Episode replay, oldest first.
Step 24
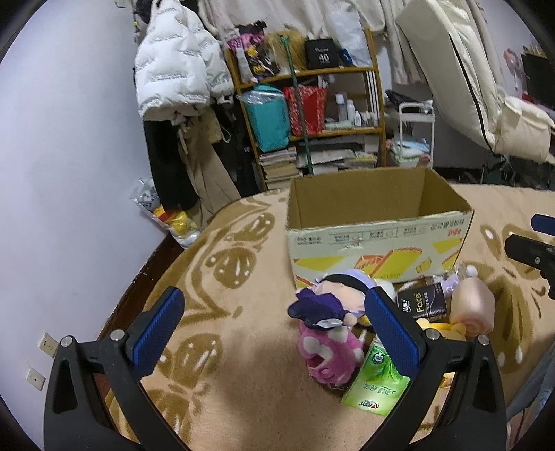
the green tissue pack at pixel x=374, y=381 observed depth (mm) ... 142
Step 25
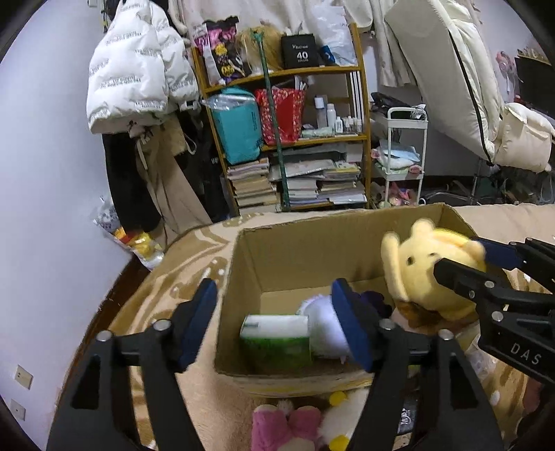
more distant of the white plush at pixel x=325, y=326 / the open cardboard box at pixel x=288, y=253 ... open cardboard box
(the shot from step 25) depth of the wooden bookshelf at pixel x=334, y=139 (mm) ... 852
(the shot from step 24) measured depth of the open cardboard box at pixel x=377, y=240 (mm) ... 212
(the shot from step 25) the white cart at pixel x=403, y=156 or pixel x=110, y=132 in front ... pixel x=110, y=132
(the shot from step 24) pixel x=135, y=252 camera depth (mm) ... 961
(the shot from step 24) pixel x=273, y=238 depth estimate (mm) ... 412
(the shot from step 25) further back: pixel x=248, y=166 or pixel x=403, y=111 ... pixel x=248, y=166
